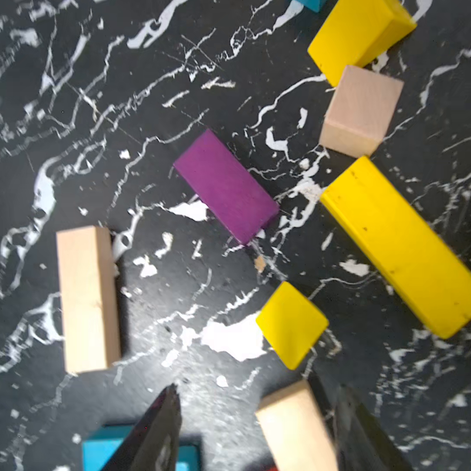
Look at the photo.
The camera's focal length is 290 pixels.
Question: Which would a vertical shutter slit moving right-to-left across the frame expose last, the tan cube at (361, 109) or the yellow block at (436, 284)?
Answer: the tan cube

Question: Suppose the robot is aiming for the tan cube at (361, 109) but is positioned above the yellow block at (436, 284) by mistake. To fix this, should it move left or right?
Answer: left

